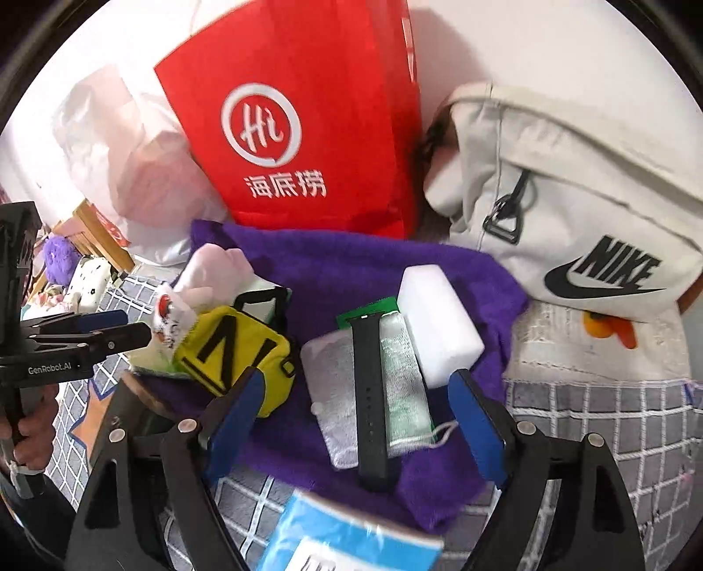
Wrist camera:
is the surface at x=451, y=427 behind the surface at x=466, y=287 depth-wise

no

is the surface at x=549, y=327 behind the surface at x=512, y=402 depth-wise

yes

is the surface at x=524, y=308 behind the surface at x=548, y=134 depth-wise

yes

What's the z-distance of the surface at x=339, y=337 from the camera? [cm] Leave out the unit.

21.5

